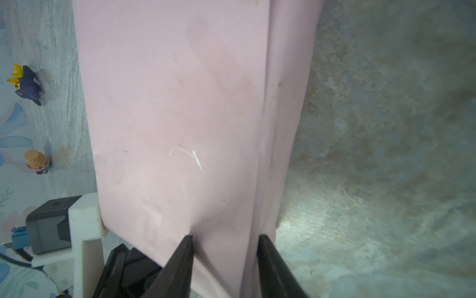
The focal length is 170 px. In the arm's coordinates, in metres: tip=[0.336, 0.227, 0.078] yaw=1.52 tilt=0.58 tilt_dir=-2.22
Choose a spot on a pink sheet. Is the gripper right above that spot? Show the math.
Pink sheet: at (195, 71)
Spot straight below the gripper: (228, 244)
Offset right in the image ≈ -0.008 m
Offset up in the image ≈ 0.084 m
Image right, in the arm's axes = (cos(yaw), sin(yaw)) = (cos(1.52), sin(1.52)) = (0.051, 0.999)
Image up, in the arm's axes = (-sin(yaw), cos(yaw)) = (-0.999, 0.051)
Move = offset right × image right + offset up × image up = -0.008 × (0.051, 0.999) + 0.084 × (-0.999, 0.051) = (-0.084, -0.004) m
Target = tip + move = (0.336, 0.227) + (-0.084, -0.004) = (0.252, 0.223) m
Distance to move = √((-0.084)² + (-0.004)²) = 0.084 m
Lined up (within 0.02 m)? 0.084 ≥ 0.02, so no
